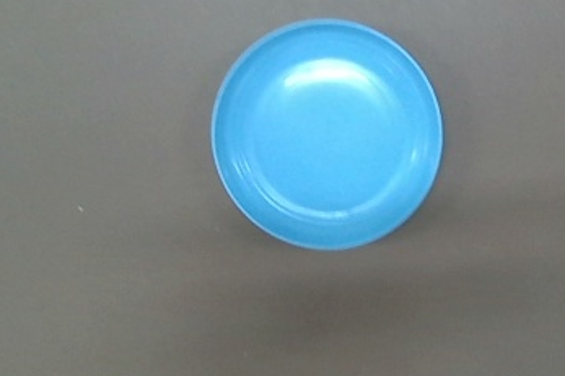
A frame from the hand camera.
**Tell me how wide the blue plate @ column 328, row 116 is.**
Approx. 19.7 centimetres.

